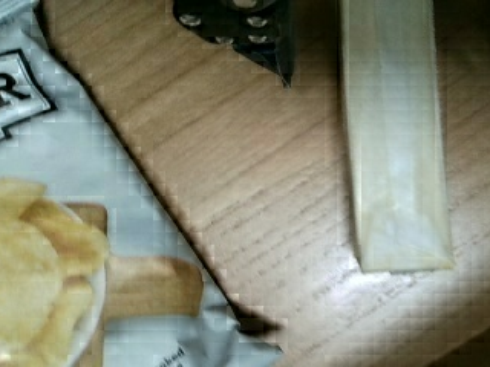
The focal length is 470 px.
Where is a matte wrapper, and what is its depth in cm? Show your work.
Position in the image: (395, 138)
Opposite edges: (346, 138), (441, 130)
Size in the image = √((441 - 346)² + (138 - 130)²) = 95 px
Physical size ≈ 3.1 cm
Depth = focal length · physical size / size in the image = 470 · 3.1 / 95 = 15.3 cm
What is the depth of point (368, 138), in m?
0.155
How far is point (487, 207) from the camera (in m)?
0.187
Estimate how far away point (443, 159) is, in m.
0.154
